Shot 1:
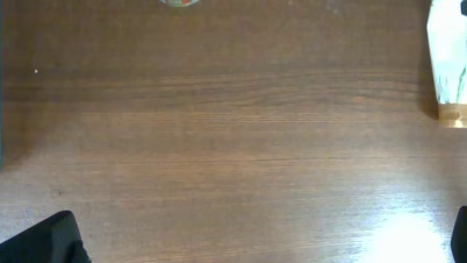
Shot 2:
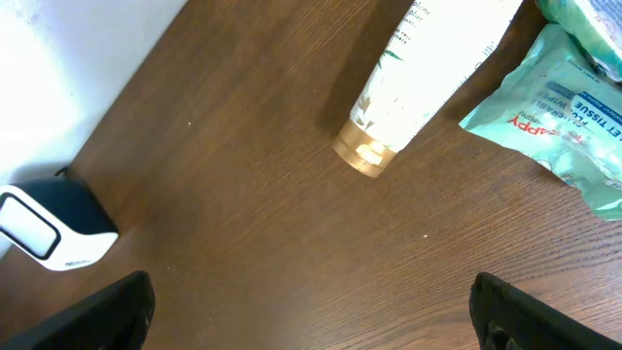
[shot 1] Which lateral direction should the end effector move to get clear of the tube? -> Left
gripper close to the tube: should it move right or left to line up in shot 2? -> Right
